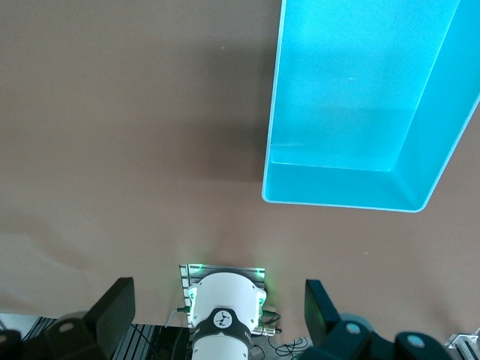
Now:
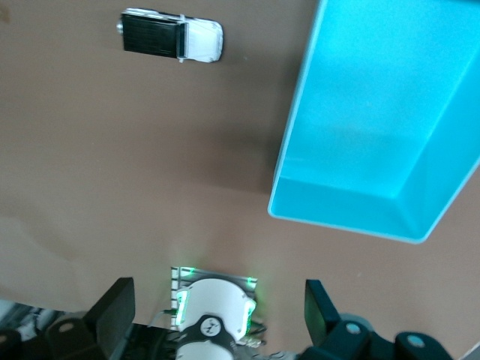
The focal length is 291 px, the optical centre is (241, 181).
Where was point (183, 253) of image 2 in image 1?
[189, 250]
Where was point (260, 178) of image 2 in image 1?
[254, 167]
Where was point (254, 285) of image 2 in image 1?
[263, 275]
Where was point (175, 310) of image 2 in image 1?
[189, 307]
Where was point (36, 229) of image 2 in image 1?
[44, 242]
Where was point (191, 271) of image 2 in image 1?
[200, 268]
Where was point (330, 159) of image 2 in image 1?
[320, 140]
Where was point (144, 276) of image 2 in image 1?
[154, 277]
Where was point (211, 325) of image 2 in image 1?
[223, 317]
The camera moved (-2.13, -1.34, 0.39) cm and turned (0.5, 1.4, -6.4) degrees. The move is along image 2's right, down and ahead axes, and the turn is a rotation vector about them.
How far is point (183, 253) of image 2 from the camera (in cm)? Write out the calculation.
Same point in image 1: (189, 250)
Lens distortion: small
With the camera's turn undone = (189, 250) rotated by (-0.5, -1.4, 6.4) degrees = (174, 246)
Disparity in x = 174 - 183 = -9 px, too small to triangulate
Estimated depth ≈ 62.9 cm
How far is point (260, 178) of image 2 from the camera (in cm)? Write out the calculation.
Same point in image 1: (254, 167)
Lens distortion: small
With the camera's turn undone = (254, 167) rotated by (-0.5, -1.4, 6.4) degrees = (248, 171)
Disparity in x = 248 - 260 = -12 px
Pixels from centre = 248 - 241 = 7 px
Depth = (focal length * move right - pixels from centre * move ahead) / disparity = (291 * (-2.13) - 7 * 0.39) / (-12) = (-619.83 - 2.73) / (-12) = -622.56 / (-12) = 51.9 cm
